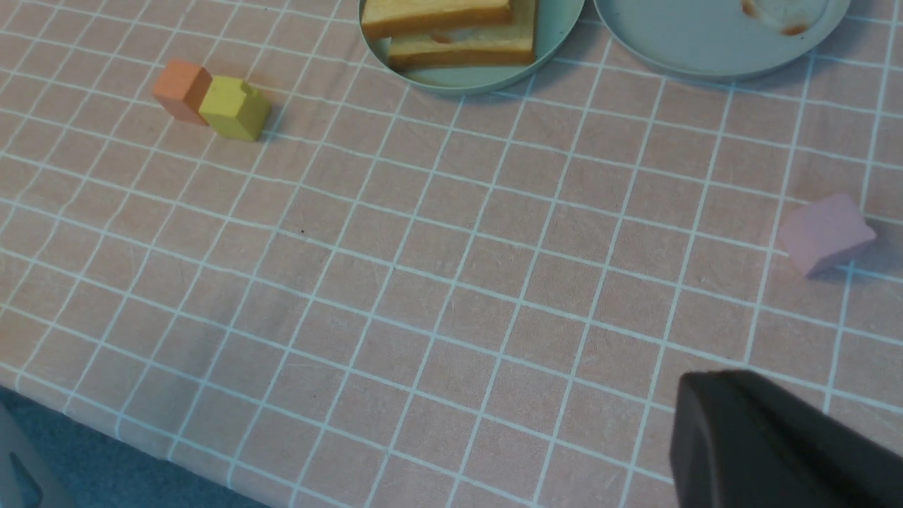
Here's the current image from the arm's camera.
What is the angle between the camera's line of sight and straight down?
approximately 26 degrees

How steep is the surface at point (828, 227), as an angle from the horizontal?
approximately 0 degrees

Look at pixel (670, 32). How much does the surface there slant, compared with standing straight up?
approximately 87 degrees

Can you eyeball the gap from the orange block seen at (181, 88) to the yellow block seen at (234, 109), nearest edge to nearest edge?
approximately 1.5 cm

